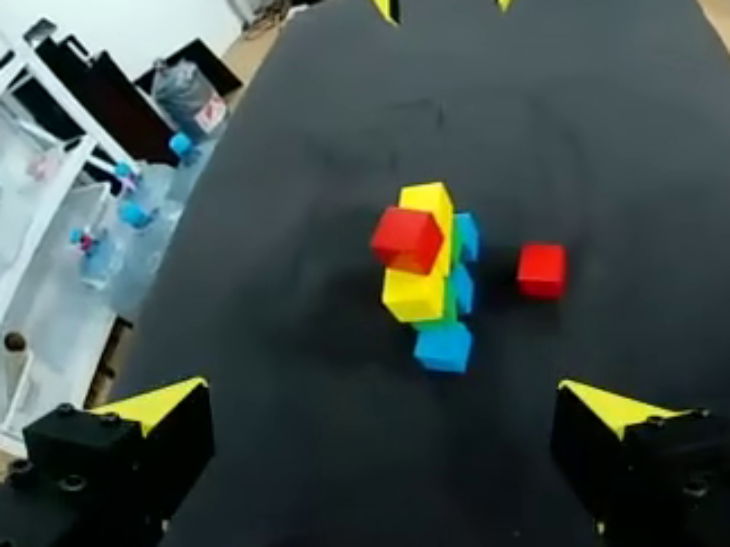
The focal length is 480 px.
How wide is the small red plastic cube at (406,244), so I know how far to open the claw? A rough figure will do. roughly 4 centimeters
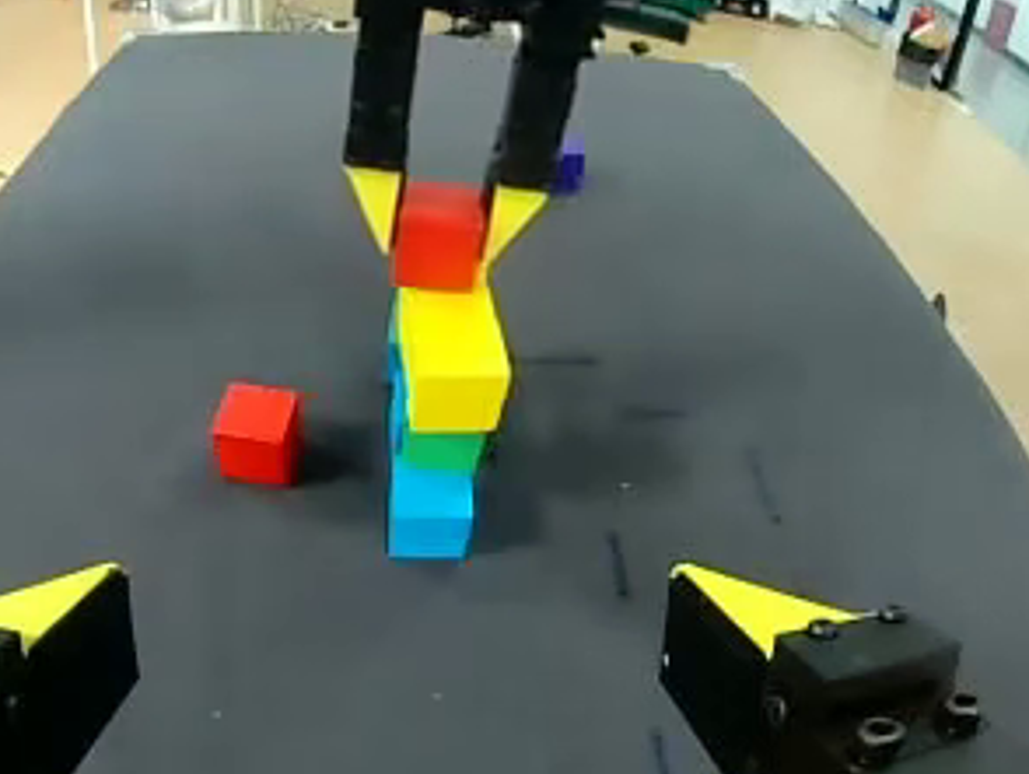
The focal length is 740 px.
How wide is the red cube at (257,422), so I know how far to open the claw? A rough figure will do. roughly 4 centimeters
